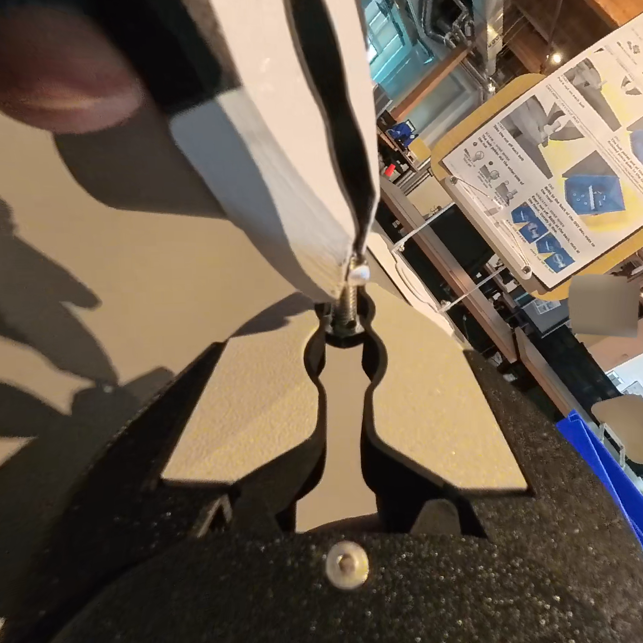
(1) Find the real distance, not the image one, between the instruction sheet near 592,156 and the nut near 342,337.
A) 6.0 inches
B) 55.2 inches
C) 26.3 inches
D) 12.5 inches
Solution: C
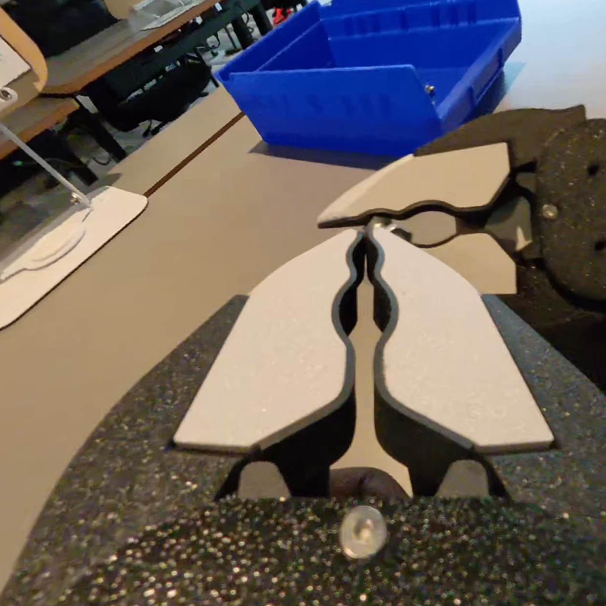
(2) Find the real distance, not the image one, between point 389,193 and the sign stand near 52,245.
A) 34.4 inches
B) 20.9 inches
Solution: B
